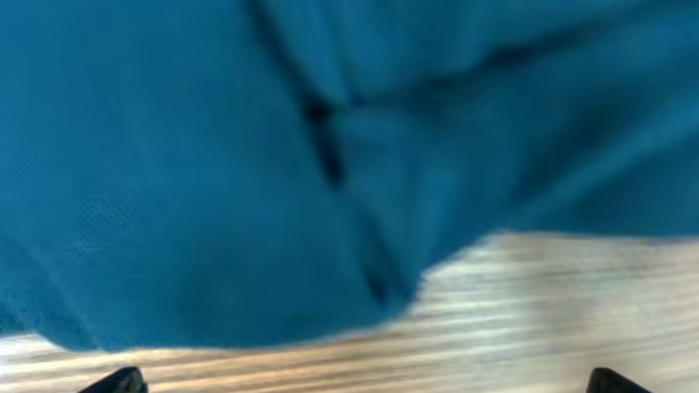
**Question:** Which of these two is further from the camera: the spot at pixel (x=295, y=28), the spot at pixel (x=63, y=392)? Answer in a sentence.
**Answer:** As for the spot at pixel (x=295, y=28) and the spot at pixel (x=63, y=392), the farther away is the spot at pixel (x=63, y=392).

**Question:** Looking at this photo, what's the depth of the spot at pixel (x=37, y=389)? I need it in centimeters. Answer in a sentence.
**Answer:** The spot at pixel (x=37, y=389) sits 16.5 cm from the camera.

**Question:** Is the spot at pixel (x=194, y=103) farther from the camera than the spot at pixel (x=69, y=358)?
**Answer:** no

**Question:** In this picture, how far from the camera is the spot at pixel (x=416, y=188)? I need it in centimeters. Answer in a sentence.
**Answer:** In camera coordinates, the spot at pixel (x=416, y=188) has a depth of 16.4 cm.

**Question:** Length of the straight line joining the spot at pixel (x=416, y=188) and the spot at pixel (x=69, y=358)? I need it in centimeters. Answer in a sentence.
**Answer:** Measured in 3D, the distance from the spot at pixel (x=416, y=188) to the spot at pixel (x=69, y=358) is 13.3 cm.

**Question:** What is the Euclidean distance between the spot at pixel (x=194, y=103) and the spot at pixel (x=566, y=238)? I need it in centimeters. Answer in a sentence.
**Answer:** The distance separating the spot at pixel (x=194, y=103) and the spot at pixel (x=566, y=238) is roughly 15.4 cm.

